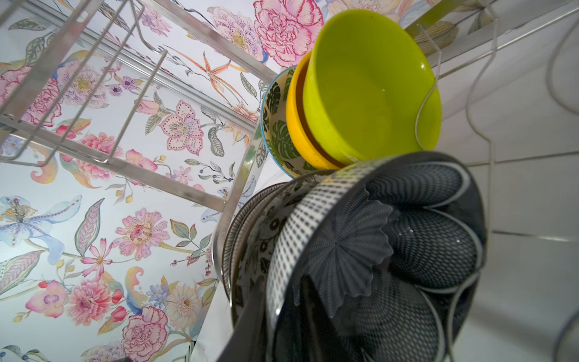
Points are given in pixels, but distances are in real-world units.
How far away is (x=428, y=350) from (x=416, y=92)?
0.537ft

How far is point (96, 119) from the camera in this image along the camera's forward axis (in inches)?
24.46

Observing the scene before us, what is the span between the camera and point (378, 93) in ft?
0.599

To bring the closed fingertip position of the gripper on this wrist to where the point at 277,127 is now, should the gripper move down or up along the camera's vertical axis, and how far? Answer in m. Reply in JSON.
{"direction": "up", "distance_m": 0.096}

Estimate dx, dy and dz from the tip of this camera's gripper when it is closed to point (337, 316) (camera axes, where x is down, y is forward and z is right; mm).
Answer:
(26, 20, 33)

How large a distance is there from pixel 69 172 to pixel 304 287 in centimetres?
81.8

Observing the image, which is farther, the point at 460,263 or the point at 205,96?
the point at 205,96

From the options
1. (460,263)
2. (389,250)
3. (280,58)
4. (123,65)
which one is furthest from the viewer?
(123,65)

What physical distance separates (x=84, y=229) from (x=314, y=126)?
79.4cm

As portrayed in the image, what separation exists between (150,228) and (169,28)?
55.4 cm

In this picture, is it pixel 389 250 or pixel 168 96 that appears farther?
pixel 168 96

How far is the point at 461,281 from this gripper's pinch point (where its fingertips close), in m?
0.097

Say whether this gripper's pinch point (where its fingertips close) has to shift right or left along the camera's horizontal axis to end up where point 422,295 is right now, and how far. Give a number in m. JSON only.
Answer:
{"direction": "right", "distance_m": 0.082}

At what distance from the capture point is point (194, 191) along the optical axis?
0.203 metres

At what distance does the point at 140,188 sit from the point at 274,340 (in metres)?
0.756

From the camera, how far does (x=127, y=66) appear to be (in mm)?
653

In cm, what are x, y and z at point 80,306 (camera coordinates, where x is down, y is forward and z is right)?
(37.4, 59.8, -59.4)

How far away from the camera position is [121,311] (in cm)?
63.5

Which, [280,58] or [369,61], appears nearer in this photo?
[369,61]

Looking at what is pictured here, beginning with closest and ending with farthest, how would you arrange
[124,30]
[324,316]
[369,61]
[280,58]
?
[324,316] < [369,61] < [280,58] < [124,30]

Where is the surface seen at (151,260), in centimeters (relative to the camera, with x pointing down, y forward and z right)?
(27.5, 66.9, -43.1)

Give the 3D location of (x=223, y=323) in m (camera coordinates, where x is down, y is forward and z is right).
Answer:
(0.356, 0.507, -0.147)

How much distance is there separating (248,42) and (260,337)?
46.1 cm

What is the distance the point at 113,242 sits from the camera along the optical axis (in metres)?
0.632

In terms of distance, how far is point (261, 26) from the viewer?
1.189 feet

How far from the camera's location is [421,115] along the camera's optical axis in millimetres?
163

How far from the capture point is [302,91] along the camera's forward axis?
6.22 inches
